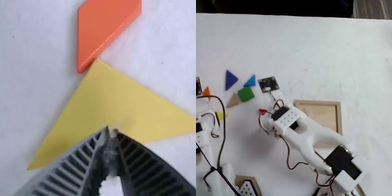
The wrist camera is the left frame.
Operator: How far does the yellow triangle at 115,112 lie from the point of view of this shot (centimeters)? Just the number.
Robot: 14.6
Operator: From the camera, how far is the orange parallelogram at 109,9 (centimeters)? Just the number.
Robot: 14.9
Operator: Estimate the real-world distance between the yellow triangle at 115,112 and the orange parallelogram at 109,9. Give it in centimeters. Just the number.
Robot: 5.3
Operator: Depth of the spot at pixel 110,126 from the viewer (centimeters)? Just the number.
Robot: 14.5
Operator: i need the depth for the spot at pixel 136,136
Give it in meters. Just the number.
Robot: 0.144
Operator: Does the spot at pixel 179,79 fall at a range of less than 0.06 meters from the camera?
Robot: no
